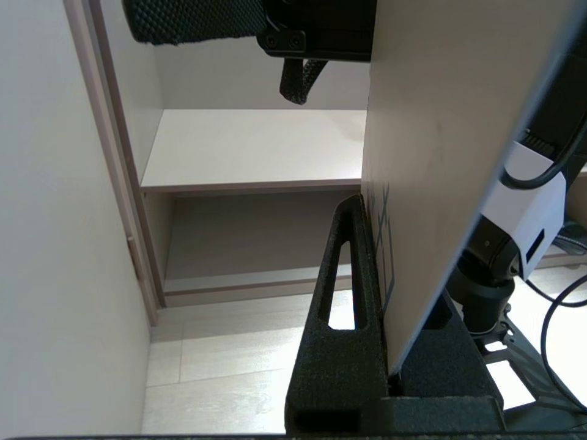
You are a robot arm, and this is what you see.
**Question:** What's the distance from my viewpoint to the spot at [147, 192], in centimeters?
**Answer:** Depth: 94.6 centimeters.

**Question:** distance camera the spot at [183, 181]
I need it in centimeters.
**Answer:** Its depth is about 96.6 centimeters.

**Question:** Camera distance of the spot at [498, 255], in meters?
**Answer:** 0.388 meters or so.

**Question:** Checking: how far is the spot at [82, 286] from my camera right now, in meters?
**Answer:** It's 0.623 meters away.

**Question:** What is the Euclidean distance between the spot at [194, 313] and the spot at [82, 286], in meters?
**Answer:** My estimate is 0.528 meters.

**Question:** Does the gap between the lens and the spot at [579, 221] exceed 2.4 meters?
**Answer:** No

